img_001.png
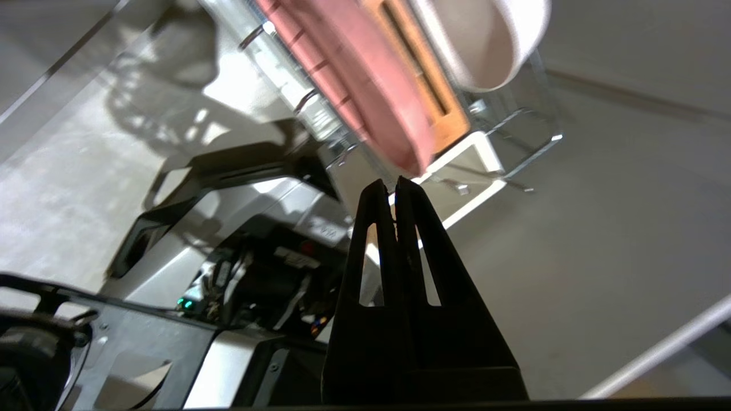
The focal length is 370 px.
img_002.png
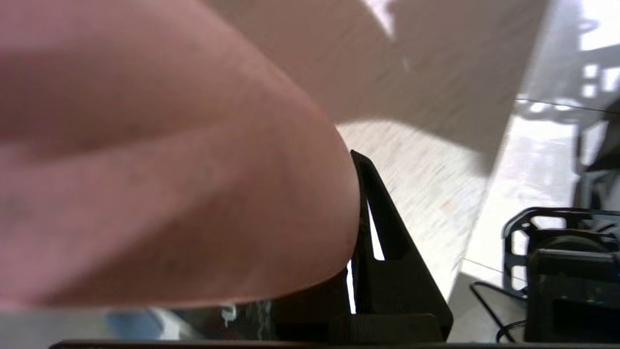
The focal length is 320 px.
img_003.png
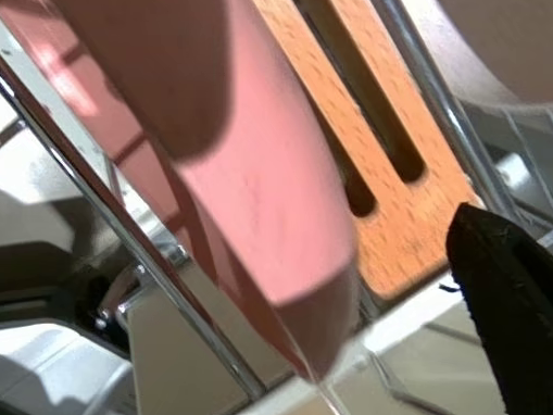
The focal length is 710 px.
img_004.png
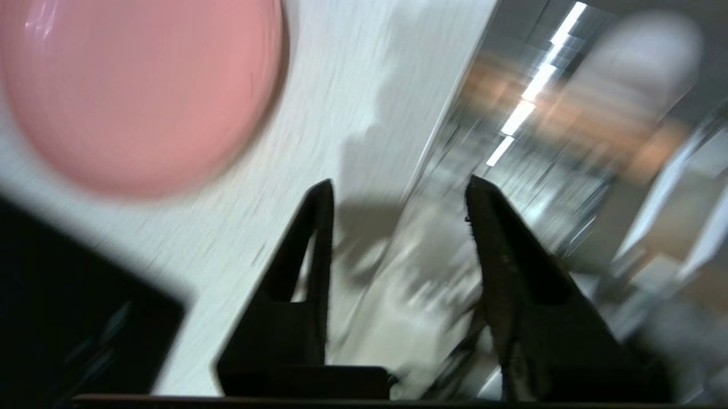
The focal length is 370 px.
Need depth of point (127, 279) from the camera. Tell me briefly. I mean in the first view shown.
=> I'd estimate 0.710 m.
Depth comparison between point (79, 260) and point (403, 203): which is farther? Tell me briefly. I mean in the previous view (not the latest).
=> Point (79, 260) is further away.
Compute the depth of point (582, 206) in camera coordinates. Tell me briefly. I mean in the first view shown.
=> 0.375 m.
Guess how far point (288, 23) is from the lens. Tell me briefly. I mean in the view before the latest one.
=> Looks like 0.199 m.
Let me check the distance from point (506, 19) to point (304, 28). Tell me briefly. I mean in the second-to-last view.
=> About 0.057 m.
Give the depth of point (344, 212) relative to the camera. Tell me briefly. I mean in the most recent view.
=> That's 0.225 m.
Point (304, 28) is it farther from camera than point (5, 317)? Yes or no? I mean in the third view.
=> no
